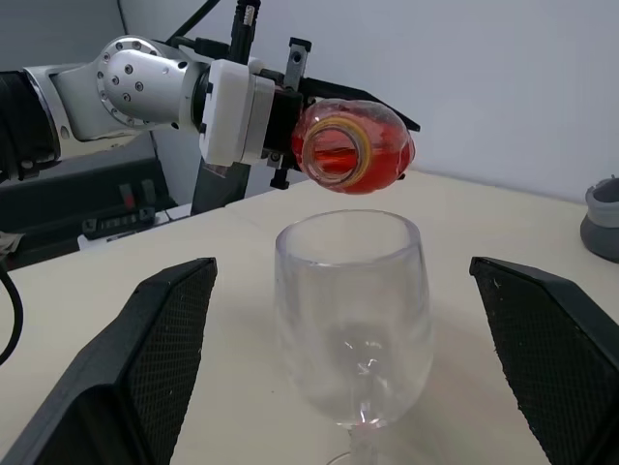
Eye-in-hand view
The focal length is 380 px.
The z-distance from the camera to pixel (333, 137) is 7 in.
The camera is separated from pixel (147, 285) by 3 in.
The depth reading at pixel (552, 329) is 3 in.
